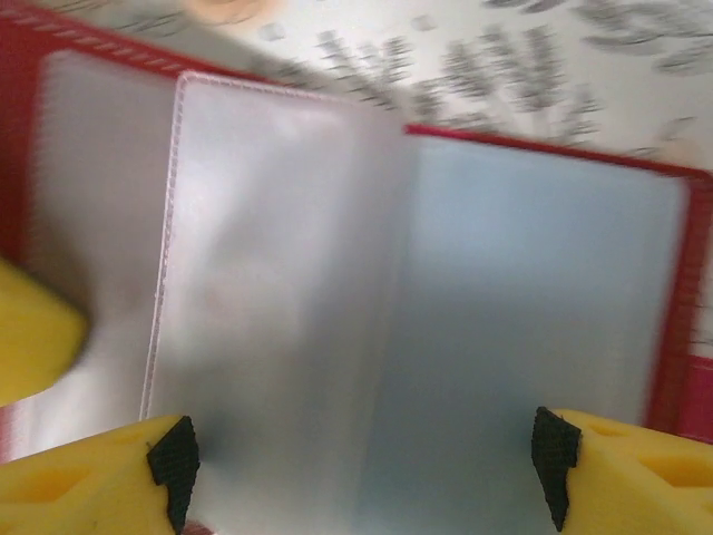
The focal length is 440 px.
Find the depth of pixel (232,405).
Somewhere near 113 mm.
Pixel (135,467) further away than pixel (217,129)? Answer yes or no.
No
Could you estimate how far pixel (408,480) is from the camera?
Depth: 109 mm.
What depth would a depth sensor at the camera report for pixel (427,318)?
Its depth is about 107 mm.
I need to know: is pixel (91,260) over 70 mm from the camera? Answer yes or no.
Yes
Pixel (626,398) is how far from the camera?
Approximately 103 mm.
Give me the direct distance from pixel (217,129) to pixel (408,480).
Around 102 mm.
